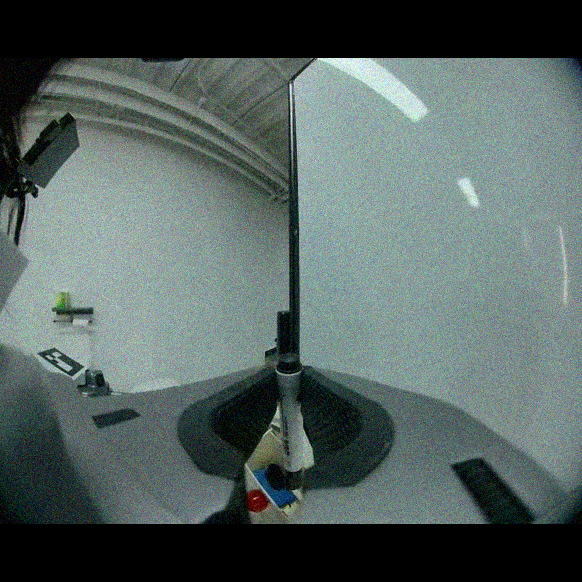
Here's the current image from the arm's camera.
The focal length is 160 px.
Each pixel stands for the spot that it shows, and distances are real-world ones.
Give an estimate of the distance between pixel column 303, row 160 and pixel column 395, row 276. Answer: 22.2 centimetres
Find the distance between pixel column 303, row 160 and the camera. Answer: 20.9 centimetres
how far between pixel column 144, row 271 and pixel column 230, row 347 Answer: 107.3 centimetres
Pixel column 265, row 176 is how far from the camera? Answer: 182.7 centimetres
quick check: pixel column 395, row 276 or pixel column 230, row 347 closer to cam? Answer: Pixel column 395, row 276
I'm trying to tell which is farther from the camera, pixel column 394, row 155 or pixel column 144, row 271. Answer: Pixel column 144, row 271
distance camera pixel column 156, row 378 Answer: 96.5 centimetres
